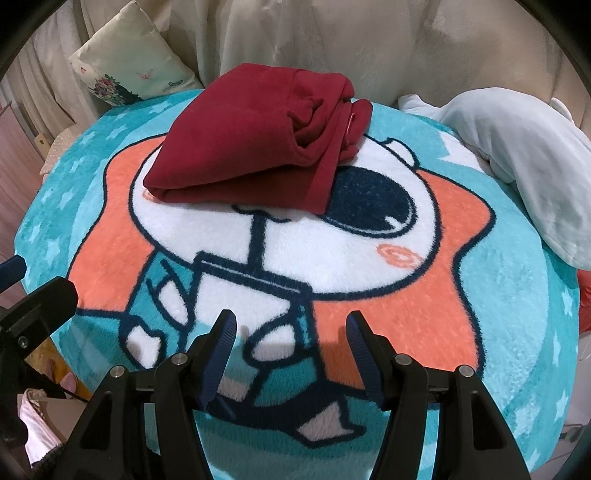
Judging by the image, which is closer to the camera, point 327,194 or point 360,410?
point 360,410

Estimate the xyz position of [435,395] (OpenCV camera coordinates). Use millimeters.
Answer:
(54, 54, 61)

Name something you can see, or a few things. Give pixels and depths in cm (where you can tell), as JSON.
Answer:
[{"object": "pale blue plush toy", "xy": [517, 147]}, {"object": "red garment", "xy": [255, 140], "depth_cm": 13.3}]

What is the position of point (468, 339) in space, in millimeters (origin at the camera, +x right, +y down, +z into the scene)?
(148, 72, 138)

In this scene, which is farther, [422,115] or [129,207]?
[422,115]

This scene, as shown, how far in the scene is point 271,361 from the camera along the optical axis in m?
0.143

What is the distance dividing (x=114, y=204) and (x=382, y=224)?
0.311 metres

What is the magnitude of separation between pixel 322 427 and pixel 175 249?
7.36 inches

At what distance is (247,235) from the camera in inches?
7.44

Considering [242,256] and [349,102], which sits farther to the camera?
[349,102]

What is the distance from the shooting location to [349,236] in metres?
0.186

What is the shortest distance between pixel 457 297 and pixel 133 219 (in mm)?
329

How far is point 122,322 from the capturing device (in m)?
0.154

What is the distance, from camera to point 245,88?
0.214 meters

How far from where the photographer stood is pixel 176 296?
0.545 ft

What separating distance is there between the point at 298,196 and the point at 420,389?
155 mm

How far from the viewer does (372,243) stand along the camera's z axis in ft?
0.596

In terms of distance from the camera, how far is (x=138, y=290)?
0.553 ft
